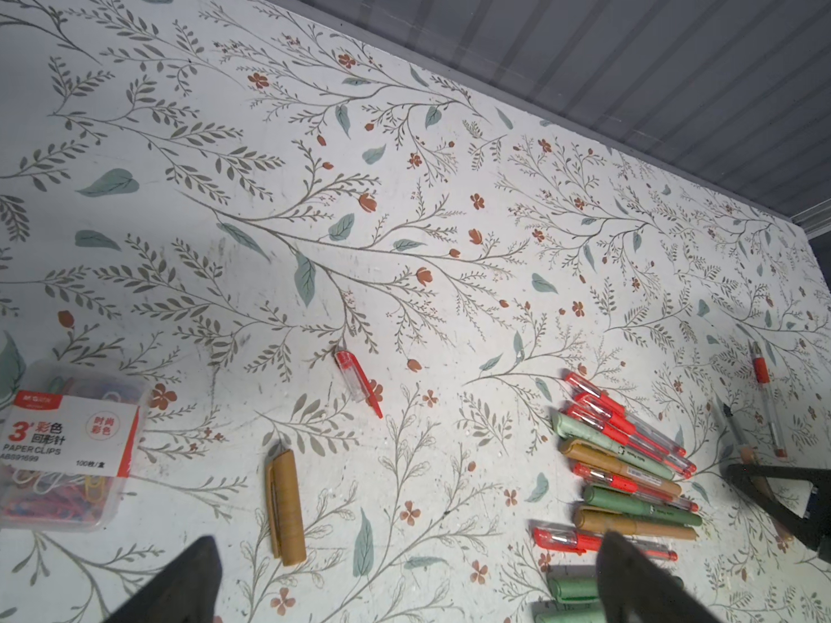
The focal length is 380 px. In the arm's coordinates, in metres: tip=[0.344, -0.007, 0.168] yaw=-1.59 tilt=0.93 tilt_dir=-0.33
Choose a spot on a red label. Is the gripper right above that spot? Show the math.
Red label: pixel (31, 400)
Going straight down, the gripper lands at: (305, 528)
Error right in the picture ~ -0.135 m
Error up in the picture ~ 0.053 m
Picture right, in the arm's axes = (cos(yaw), sin(yaw)) = (cos(-1.59), sin(-1.59)) = (-0.019, -1.000)
Picture up, in the arm's axes = (-sin(yaw), cos(yaw)) = (1.000, -0.019)
Move = error right * picture right + error up * picture up = -0.135 * (-0.019, -1.000) + 0.053 * (1.000, -0.019) = (0.056, 0.134) m
Target = tip + move = (0.344, -0.007) + (0.056, 0.134) = (0.400, 0.127) m
Distance to move = sqrt(0.056**2 + 0.134**2) = 0.145 m
Lined up (within 0.02 m)? 0.145 >= 0.02, so no
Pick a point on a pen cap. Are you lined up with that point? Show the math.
Pen cap: pixel (283, 487)
Going straight down, the gripper lands at: (305, 528)
Error right in the picture ~ -0.016 m
Error up in the picture ~ 0.021 m
Picture right, in the arm's axes = (cos(yaw), sin(yaw)) = (cos(-1.59), sin(-1.59)) = (-0.019, -1.000)
Picture up, in the arm's axes = (-sin(yaw), cos(yaw)) = (1.000, -0.019)
Move = error right * picture right + error up * picture up = -0.016 * (-0.019, -1.000) + 0.021 * (1.000, -0.019) = (0.021, 0.016) m
Target = tip + move = (0.344, -0.007) + (0.021, 0.016) = (0.365, 0.009) m
Distance to move = sqrt(0.021**2 + 0.016**2) = 0.026 m
Lined up (within 0.02 m)? 0.026 >= 0.02, so no
